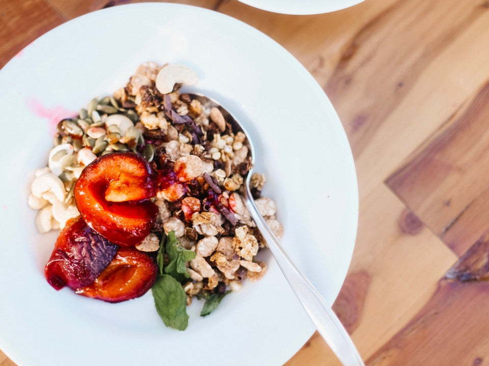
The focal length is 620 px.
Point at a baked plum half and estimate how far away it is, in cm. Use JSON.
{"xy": [117, 197], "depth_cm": 35.1}
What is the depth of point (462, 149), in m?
0.423
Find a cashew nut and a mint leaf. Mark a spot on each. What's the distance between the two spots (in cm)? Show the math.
Cashew nut: at (174, 77), depth ≈ 36.8 cm
Mint leaf: at (170, 302), depth ≈ 36.9 cm
Gap in the image plane ≈ 13.5 cm
Depth gap = 36.9 - 36.8 = 0.1 cm
Straight-line distance = √(gap in the image plane² + depth gap²) = √(13.5² + 0.1²) = 13.5 cm
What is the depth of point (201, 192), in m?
0.371
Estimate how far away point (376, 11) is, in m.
0.417
